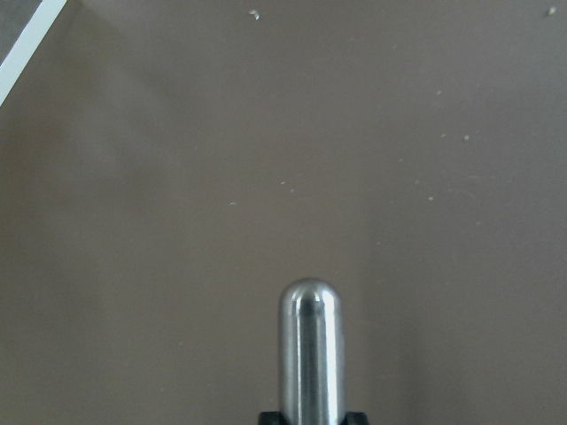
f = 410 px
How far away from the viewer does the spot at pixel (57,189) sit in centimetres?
approximately 24.6 centimeters
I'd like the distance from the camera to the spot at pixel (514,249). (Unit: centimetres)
approximately 21.5 centimeters
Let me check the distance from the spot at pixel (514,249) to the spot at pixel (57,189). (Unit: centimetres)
approximately 26.0 centimeters
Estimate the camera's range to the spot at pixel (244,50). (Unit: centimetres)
approximately 24.9 centimeters
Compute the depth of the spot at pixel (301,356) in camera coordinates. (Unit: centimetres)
approximately 14.5 centimeters
